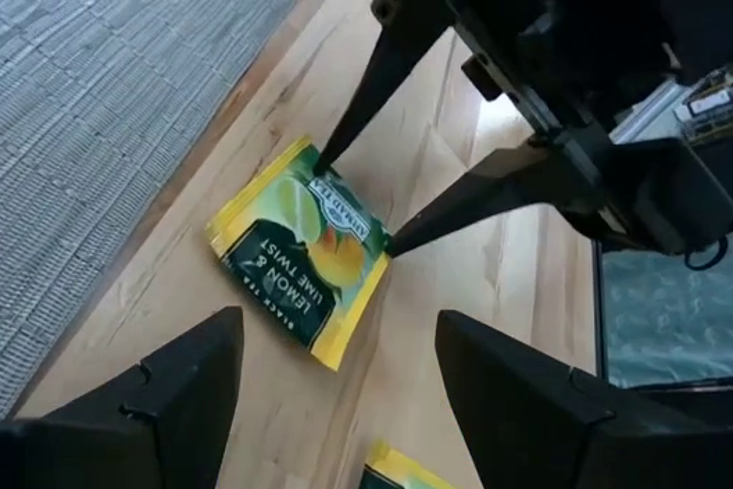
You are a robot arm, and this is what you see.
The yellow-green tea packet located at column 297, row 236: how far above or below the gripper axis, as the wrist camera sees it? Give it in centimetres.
Up 0.3 cm.
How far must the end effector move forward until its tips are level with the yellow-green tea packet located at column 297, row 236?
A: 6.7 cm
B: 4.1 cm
A
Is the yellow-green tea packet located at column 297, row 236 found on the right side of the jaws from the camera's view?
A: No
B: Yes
A
